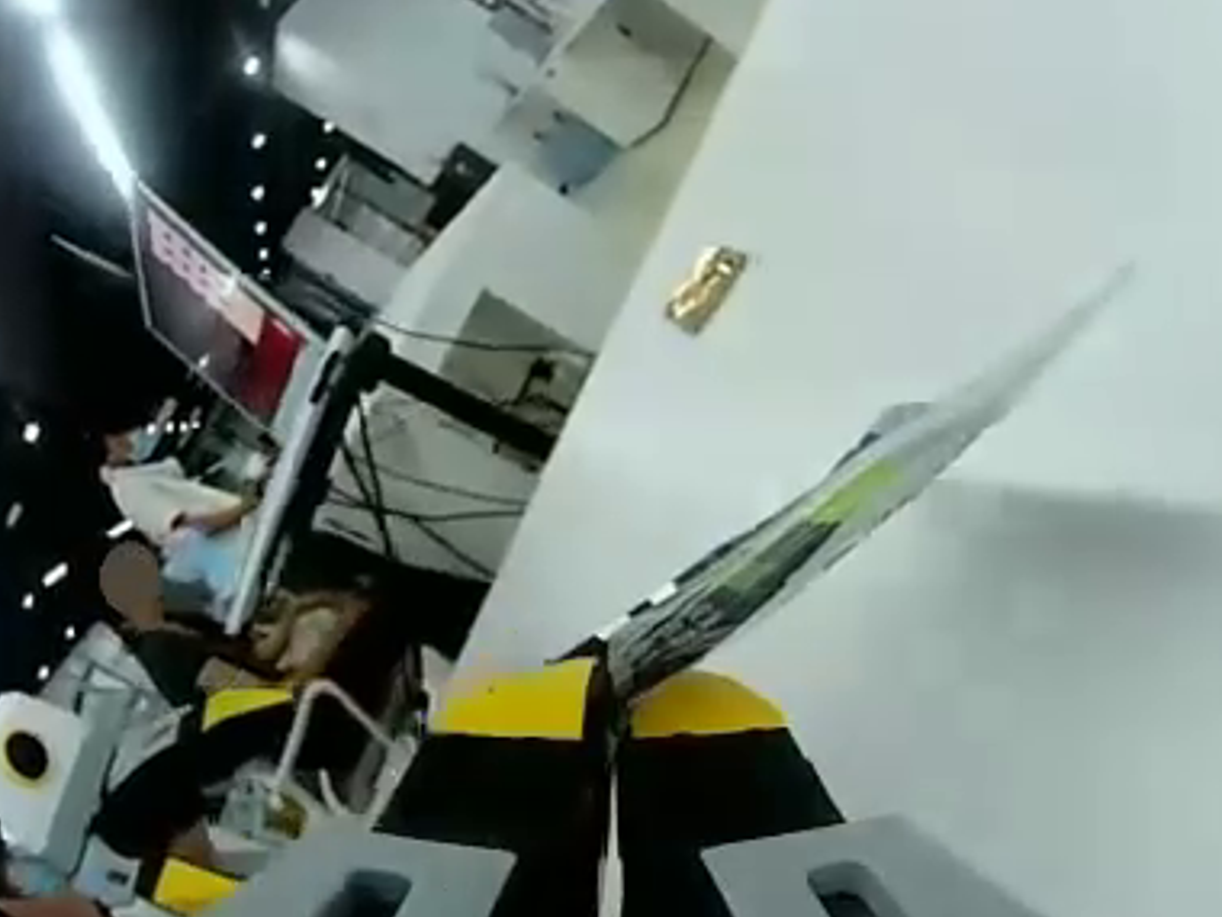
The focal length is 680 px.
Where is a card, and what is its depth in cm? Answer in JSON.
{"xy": [702, 284], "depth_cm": 45.6}
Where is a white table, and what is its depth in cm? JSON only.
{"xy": [1085, 667], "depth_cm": 13.5}
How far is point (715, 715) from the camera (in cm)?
9.0
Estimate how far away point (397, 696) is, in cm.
132.4
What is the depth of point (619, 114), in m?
3.585
